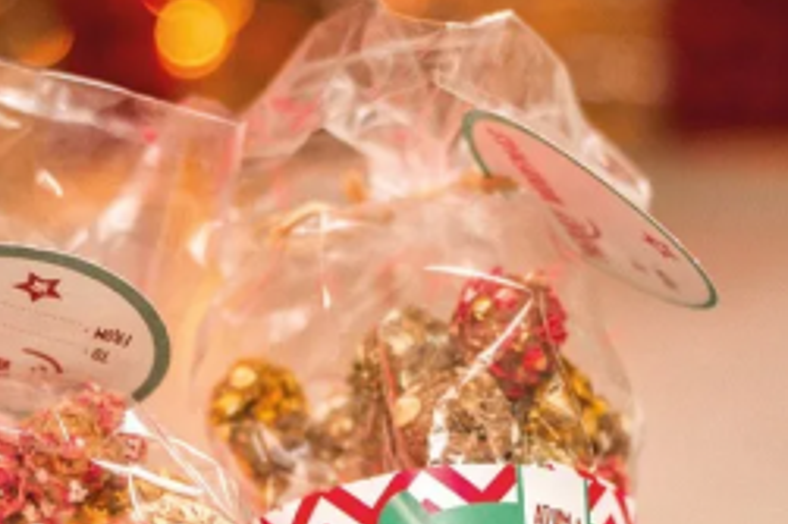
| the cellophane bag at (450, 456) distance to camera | 623 millimetres |
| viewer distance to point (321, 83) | 684 millimetres |
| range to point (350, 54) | 684 millimetres |
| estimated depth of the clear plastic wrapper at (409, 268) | 672 millimetres |
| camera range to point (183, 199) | 682 millimetres |
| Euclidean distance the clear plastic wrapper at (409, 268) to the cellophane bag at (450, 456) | 70 millimetres |
